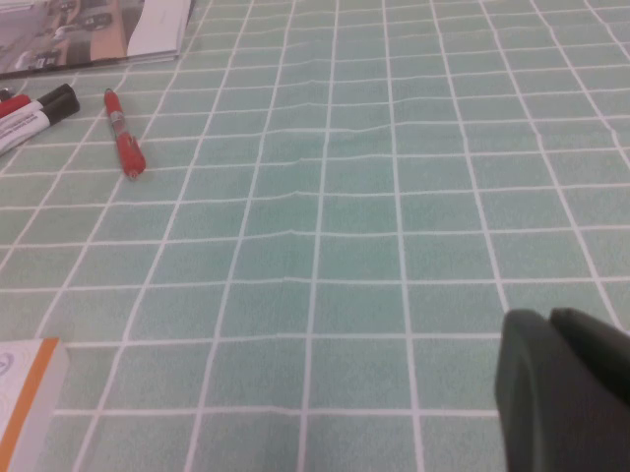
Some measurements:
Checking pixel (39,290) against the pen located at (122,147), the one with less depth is pixel (39,290).
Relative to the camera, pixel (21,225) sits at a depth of 39.7 centimeters.
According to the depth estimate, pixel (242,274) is 33.7 centimeters from the camera.
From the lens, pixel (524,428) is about 10.0 centimeters away.
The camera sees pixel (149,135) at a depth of 47.7 centimeters.
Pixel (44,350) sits 28.6 centimeters from the camera.
